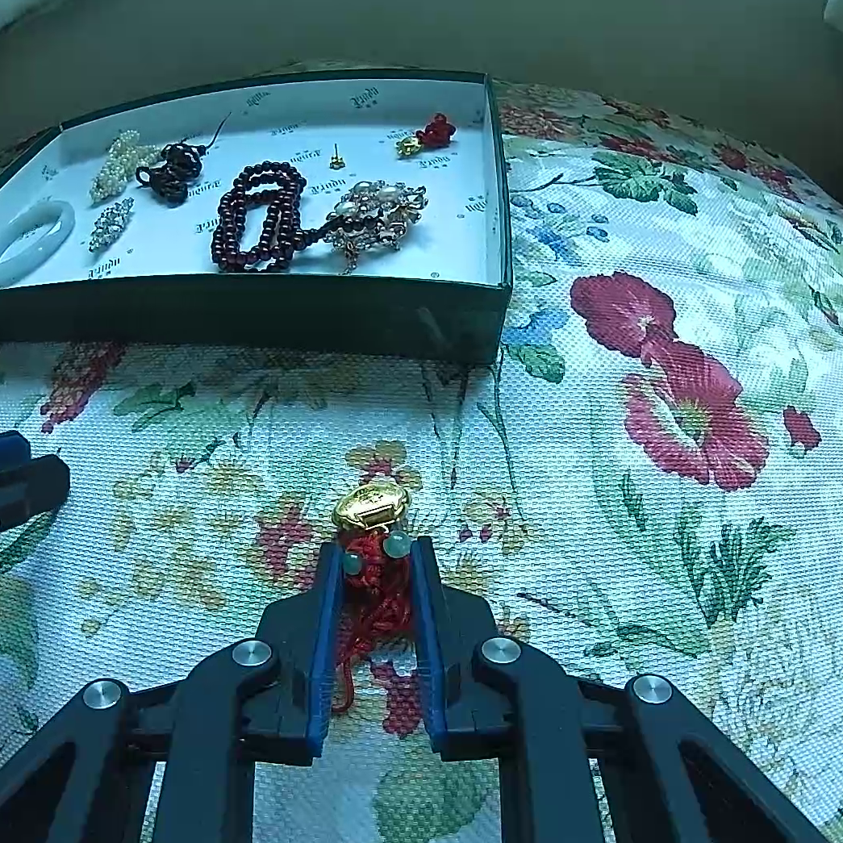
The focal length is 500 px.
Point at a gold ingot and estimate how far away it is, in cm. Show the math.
Pixel: (371, 507)
Endpoints: (331, 515), (409, 496)
Size in pixels = sqrt((409 - 331)^2 + (515 - 496)^2) = 80 px
True size ≈ 2.2 cm
Distance = focal length * true size / size in pixels = 500 * 2.2 / 80 = 13.8 cm
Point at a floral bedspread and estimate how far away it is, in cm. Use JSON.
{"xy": [694, 396], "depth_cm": 15.2}
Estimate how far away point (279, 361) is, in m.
0.169
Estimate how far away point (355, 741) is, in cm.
10.5
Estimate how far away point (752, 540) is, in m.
0.122
